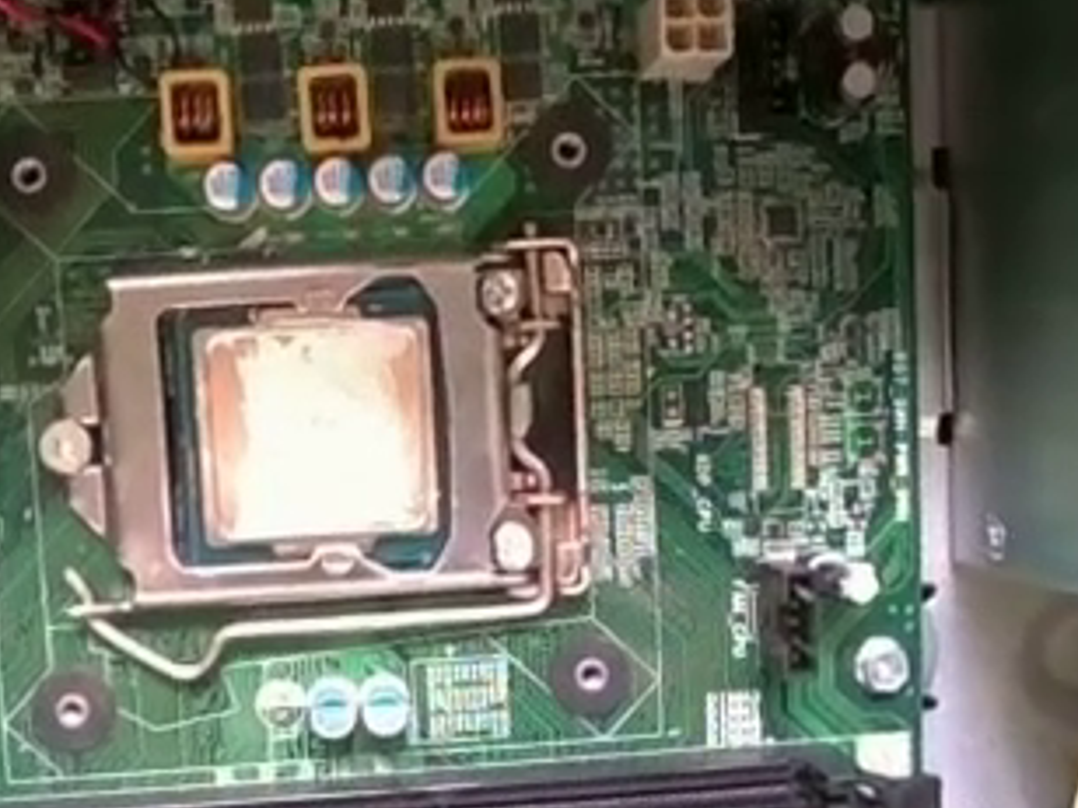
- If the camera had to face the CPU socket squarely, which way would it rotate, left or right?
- left
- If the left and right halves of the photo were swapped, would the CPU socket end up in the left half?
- no
